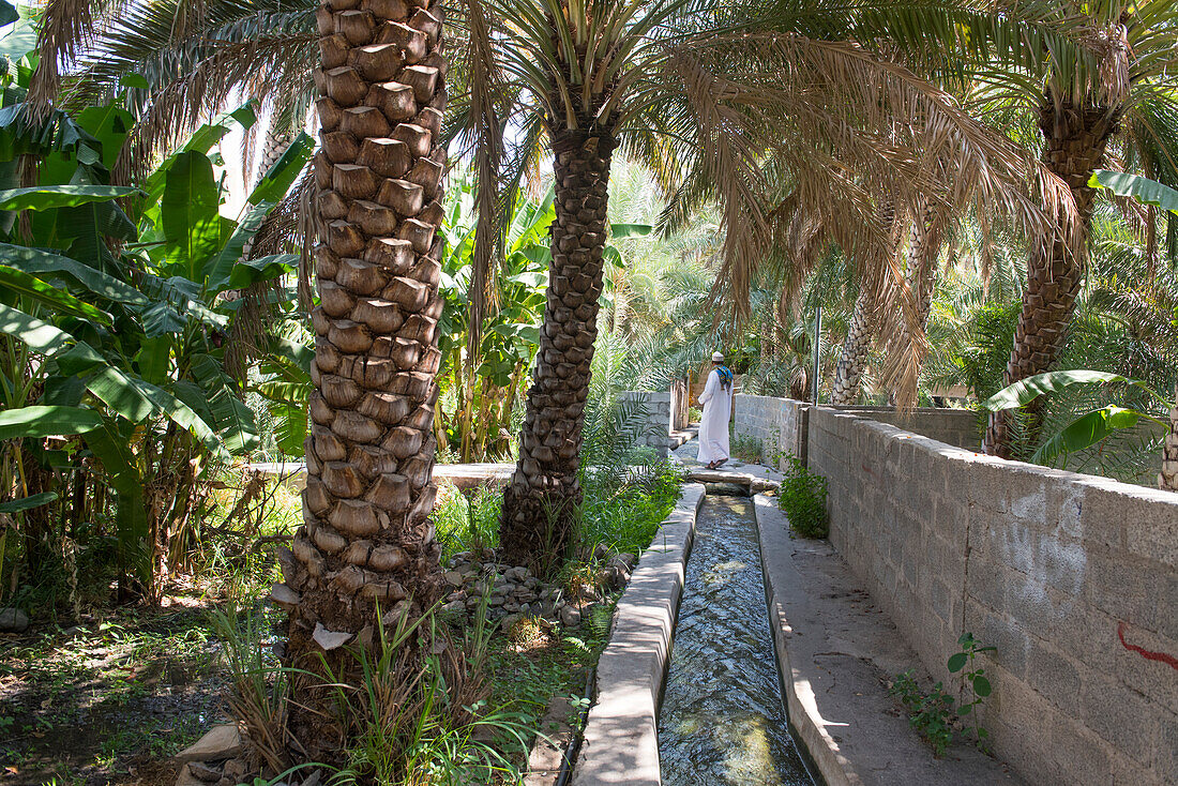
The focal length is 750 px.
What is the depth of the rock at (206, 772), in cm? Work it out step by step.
Edge pixels: (187, 766), (221, 778)
True size ≈ 14.9 cm
Size in the image = sqrt((221 - 187)^2 + (778 - 766)^2) = 36 px
Distance from the camera = focal length * true size / size in the image = 750 * 14.9 / 36 = 310.4 cm
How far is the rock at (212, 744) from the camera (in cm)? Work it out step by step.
Edge pixels: (174, 757), (241, 748)
True size ≈ 29.2 cm
Size in the image = sqrt((241 - 174)^2 + (757 - 748)^2) = 68 px
Distance from the camera = focal length * true size / size in the image = 750 * 29.2 / 68 = 322.1 cm
